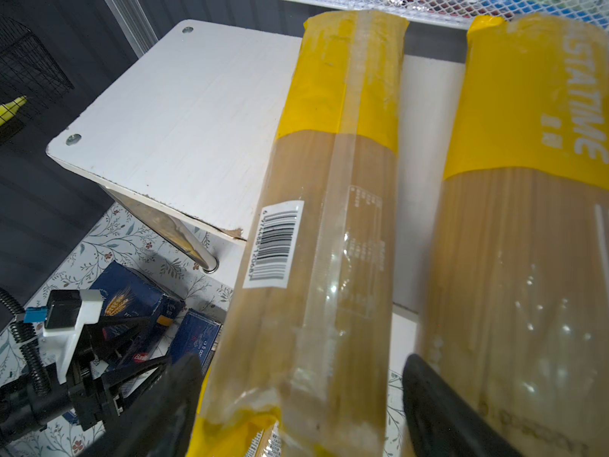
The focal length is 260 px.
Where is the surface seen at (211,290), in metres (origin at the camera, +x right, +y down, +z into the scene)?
(-0.183, 0.114, 0.505)

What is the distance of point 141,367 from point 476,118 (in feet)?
1.36

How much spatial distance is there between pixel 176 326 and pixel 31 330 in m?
0.22

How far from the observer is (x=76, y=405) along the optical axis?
0.28m

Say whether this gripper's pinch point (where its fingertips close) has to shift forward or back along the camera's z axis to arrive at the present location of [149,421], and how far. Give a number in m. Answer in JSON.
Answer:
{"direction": "back", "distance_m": 0.033}

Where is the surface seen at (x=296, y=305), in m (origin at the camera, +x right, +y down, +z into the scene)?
(-0.003, 0.027, 0.095)

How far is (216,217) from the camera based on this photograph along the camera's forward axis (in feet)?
0.54

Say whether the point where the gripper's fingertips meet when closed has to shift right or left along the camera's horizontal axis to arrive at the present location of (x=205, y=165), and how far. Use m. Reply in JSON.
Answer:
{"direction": "left", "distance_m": 0.070}

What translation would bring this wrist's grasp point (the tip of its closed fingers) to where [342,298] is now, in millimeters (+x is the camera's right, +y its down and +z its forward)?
(16, -24, 2)

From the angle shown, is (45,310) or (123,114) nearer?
(123,114)

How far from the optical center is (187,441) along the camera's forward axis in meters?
0.08

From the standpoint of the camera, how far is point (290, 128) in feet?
0.48

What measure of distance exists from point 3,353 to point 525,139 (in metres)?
0.82

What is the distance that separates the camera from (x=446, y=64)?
0.688ft

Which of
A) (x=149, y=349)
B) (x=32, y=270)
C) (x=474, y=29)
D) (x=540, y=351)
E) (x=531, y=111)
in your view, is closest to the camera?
(x=540, y=351)

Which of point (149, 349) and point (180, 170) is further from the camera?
point (149, 349)

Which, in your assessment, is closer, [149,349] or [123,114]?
[123,114]

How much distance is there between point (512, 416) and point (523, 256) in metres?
0.06

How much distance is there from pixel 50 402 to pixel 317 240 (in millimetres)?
379

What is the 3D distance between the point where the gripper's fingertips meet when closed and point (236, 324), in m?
0.03

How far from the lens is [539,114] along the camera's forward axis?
13.8 cm

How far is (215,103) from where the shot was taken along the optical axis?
21.4 cm

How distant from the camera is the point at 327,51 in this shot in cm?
17.1

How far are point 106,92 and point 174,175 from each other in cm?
13.5

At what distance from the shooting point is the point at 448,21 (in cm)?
22.8

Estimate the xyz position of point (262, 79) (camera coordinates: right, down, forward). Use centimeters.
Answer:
(-3.7, -12.3, 22.2)

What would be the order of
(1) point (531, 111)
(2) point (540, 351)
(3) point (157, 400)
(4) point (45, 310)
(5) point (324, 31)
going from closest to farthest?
(3) point (157, 400) < (2) point (540, 351) < (1) point (531, 111) < (5) point (324, 31) < (4) point (45, 310)
